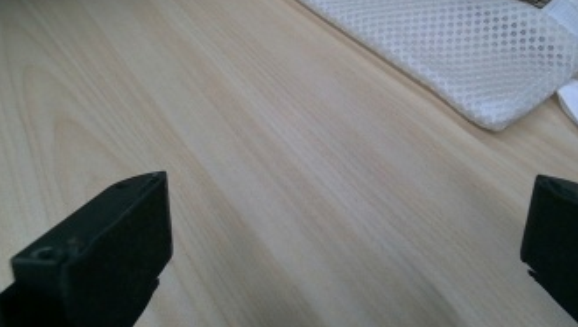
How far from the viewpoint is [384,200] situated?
139 millimetres

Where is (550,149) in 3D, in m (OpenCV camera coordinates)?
(0.104, -0.006, 0.145)

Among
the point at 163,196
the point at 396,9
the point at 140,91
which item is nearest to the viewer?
the point at 163,196

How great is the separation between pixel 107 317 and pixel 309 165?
9.4 cm

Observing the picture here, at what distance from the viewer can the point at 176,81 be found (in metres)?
0.18

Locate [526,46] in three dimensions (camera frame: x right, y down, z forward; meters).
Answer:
(0.110, -0.054, 0.169)

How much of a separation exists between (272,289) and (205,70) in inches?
4.17

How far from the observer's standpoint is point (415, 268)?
12.6 centimetres

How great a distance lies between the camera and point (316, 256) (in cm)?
13.0

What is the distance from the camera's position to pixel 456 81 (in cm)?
16.6

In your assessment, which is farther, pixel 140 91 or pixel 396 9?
pixel 396 9

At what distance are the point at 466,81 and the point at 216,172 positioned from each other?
116 millimetres

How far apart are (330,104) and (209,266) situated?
0.08 meters

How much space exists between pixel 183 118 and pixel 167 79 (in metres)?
0.03

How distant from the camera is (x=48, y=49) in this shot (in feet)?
0.64

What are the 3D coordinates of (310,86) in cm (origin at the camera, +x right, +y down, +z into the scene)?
(1.0, -3.5, 17.1)

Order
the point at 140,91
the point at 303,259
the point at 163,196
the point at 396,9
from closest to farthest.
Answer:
1. the point at 163,196
2. the point at 303,259
3. the point at 140,91
4. the point at 396,9

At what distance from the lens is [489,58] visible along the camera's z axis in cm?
17.0

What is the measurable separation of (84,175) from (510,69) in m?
0.19

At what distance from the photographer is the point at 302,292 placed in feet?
0.41

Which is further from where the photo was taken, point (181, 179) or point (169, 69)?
point (169, 69)

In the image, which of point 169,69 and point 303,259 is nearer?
point 303,259

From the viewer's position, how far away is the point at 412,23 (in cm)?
18.8
